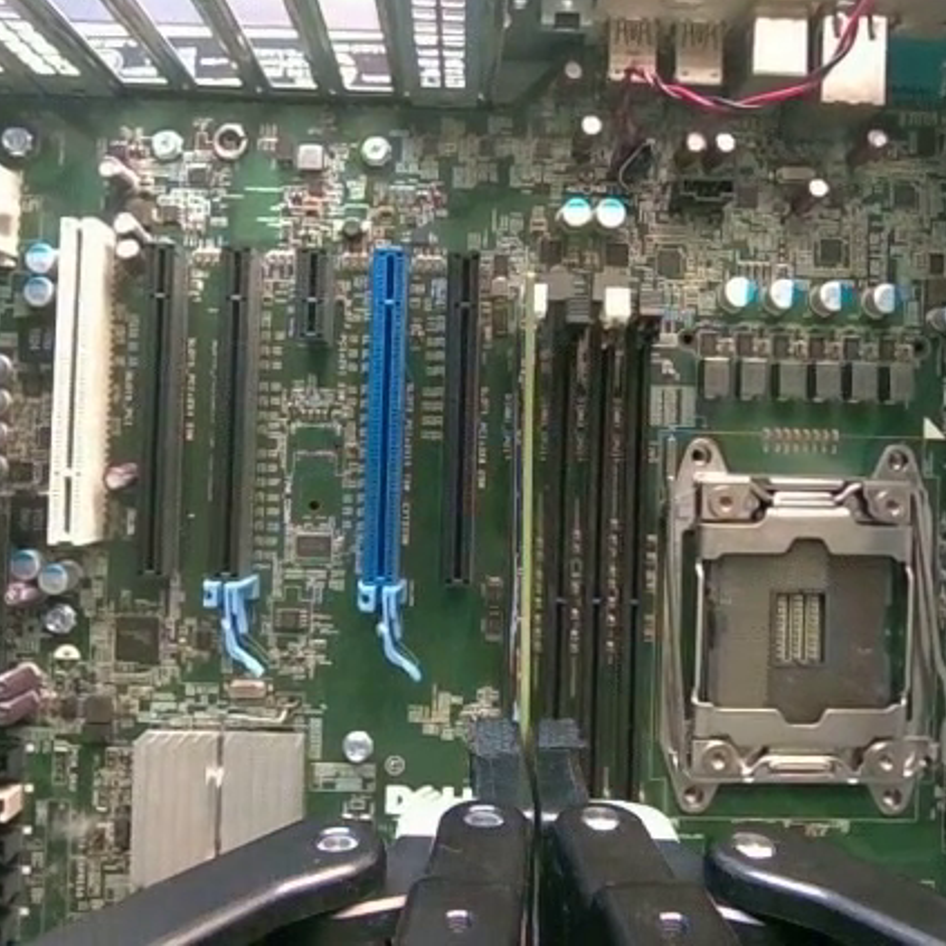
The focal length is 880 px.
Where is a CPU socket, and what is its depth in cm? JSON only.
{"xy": [801, 645], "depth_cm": 24.5}
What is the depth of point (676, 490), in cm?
24.6
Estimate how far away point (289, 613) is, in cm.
24.3
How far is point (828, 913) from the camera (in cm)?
7.9
